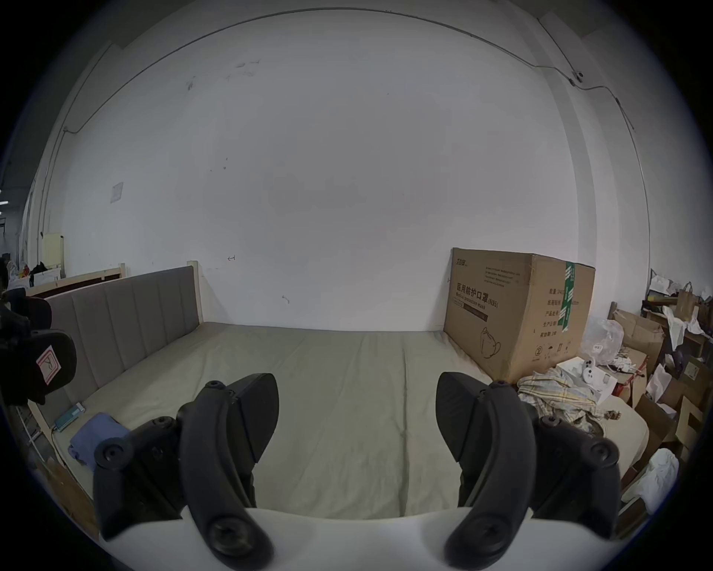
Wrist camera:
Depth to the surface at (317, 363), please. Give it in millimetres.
Its depth is about 788 mm.
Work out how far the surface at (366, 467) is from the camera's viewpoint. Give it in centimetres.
Somewhere near 34.9 cm.
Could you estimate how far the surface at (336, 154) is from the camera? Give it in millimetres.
Looks like 988 mm.
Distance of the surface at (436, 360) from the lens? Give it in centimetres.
Roughly 83.5 cm.
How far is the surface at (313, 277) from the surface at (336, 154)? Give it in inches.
Somewhere around 26.7 in.
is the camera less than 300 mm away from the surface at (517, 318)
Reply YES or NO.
NO
